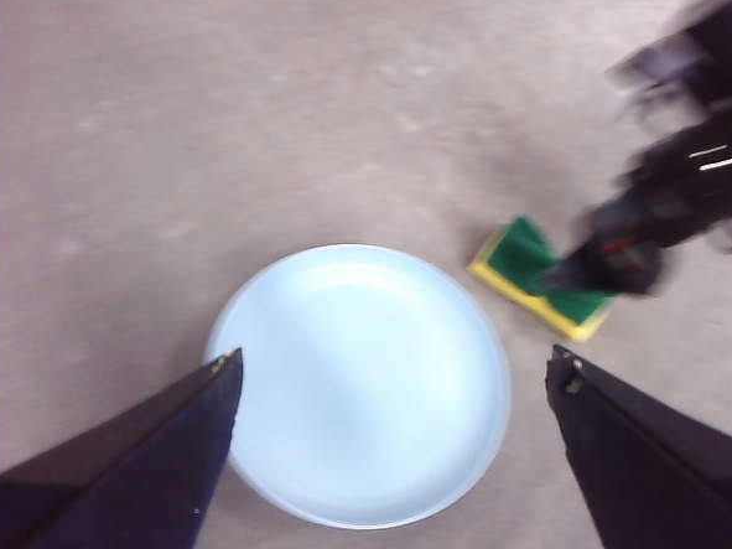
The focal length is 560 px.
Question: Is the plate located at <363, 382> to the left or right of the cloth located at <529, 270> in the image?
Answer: left

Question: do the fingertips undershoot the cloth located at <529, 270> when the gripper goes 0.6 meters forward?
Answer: No.

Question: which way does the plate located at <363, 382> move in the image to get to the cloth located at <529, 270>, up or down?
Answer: up

